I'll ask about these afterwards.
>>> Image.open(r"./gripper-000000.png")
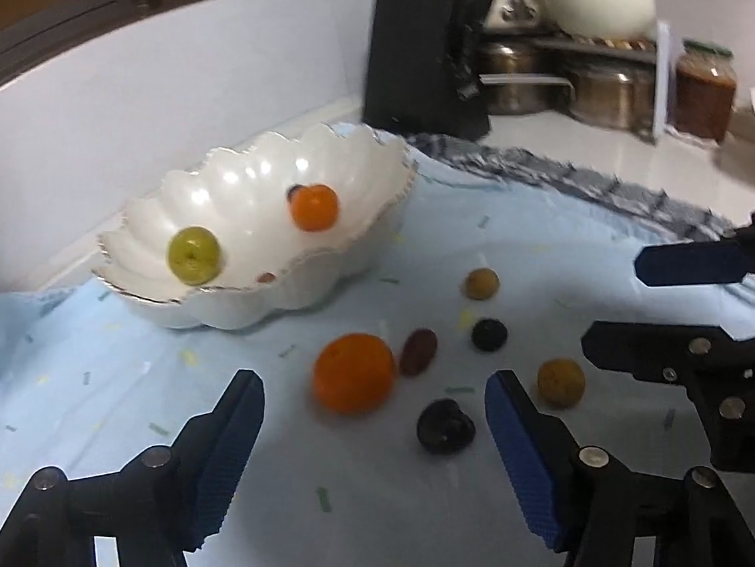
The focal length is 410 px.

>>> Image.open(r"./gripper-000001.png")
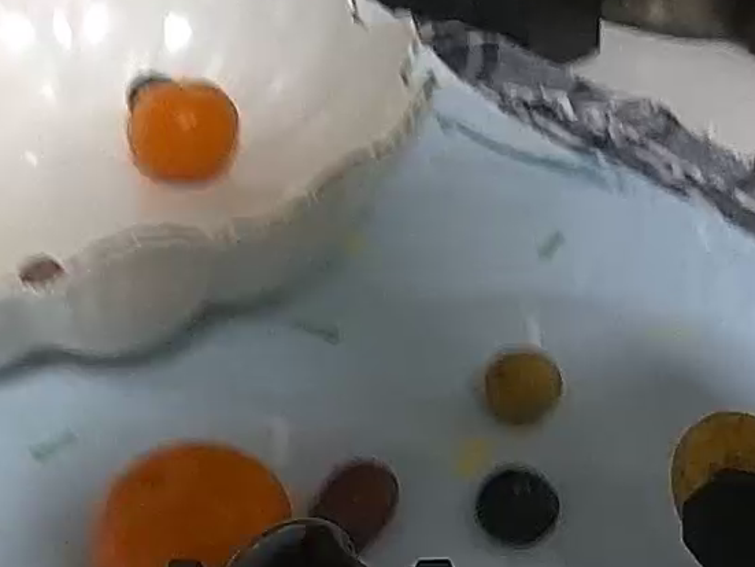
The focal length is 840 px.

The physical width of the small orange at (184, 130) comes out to 4 centimetres.
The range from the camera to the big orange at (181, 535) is 18 centimetres.
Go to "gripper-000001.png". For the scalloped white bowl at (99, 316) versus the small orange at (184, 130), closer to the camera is the scalloped white bowl.
